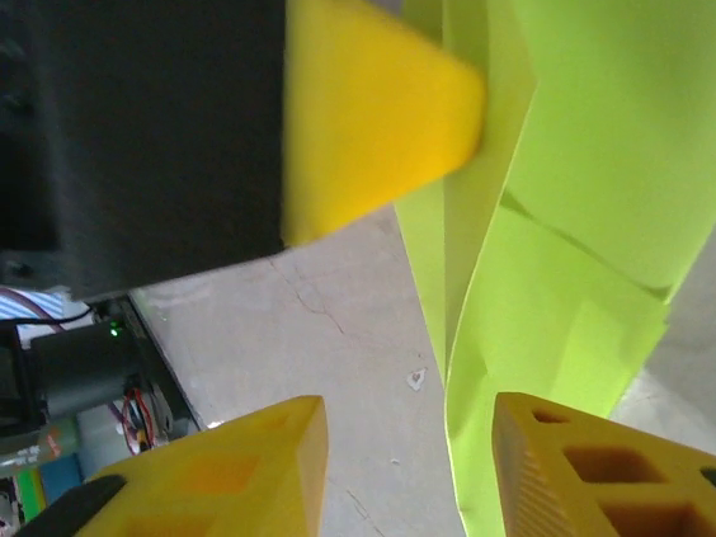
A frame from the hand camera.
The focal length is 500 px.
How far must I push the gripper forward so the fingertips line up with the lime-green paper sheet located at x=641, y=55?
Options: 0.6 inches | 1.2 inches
1.2 inches

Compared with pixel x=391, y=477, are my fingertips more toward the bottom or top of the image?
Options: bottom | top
top

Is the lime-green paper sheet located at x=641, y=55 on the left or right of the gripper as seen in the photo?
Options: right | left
right

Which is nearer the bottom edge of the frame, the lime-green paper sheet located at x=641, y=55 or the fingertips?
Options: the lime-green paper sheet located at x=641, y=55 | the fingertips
the fingertips

